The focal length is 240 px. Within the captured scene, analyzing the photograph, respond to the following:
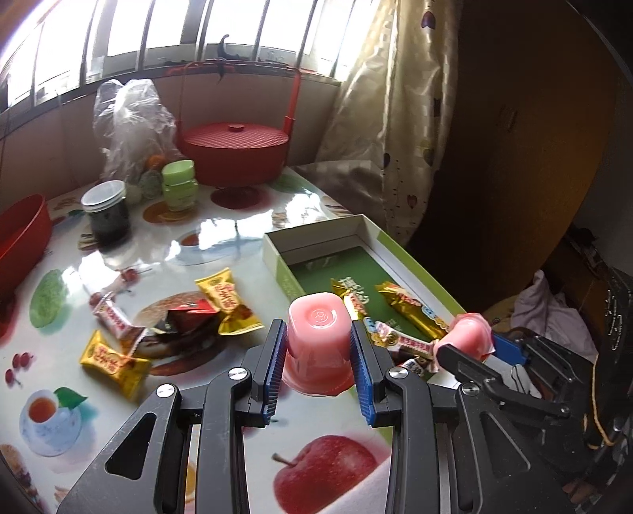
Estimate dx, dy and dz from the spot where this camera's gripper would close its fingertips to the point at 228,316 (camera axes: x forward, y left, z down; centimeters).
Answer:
(6.6, 7.3, 0.8)

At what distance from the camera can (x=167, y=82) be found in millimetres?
333

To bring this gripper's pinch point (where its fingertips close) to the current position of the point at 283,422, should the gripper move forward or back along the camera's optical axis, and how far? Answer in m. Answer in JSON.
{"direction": "forward", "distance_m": 0.028}

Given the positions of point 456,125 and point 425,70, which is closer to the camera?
point 425,70

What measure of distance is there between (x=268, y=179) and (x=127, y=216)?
25.9 centimetres

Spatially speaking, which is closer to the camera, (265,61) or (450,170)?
(265,61)

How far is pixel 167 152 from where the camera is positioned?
0.323m

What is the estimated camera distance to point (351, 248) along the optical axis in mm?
325

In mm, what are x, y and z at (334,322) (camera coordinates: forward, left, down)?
(99, -8, 23)

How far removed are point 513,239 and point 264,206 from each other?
34.49 inches

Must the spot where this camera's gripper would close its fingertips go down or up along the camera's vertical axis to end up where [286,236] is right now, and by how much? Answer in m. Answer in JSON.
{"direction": "up", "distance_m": 0.068}

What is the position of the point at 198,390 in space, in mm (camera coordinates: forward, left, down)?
(72, 42, 45)

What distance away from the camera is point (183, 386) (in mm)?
158

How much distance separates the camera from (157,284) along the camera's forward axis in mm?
220

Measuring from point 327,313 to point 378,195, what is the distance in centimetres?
60.3

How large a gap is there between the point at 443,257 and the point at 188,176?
970 mm

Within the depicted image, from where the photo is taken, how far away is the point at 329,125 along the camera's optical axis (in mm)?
658

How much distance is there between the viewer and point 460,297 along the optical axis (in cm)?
92.3

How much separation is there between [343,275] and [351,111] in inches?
23.36

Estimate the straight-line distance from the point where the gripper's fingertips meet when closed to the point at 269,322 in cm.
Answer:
10.3

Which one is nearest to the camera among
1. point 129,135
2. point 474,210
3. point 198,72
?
point 129,135

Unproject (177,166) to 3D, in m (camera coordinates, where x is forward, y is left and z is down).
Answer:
(0.291, 0.197, -0.143)

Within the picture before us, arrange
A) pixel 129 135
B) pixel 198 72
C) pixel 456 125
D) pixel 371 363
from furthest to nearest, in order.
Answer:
1. pixel 456 125
2. pixel 198 72
3. pixel 129 135
4. pixel 371 363

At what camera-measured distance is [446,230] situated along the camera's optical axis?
89.2 cm

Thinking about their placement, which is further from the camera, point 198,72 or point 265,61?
point 265,61

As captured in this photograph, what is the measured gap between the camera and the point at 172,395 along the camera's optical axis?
0.204 feet

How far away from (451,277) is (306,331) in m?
1.026
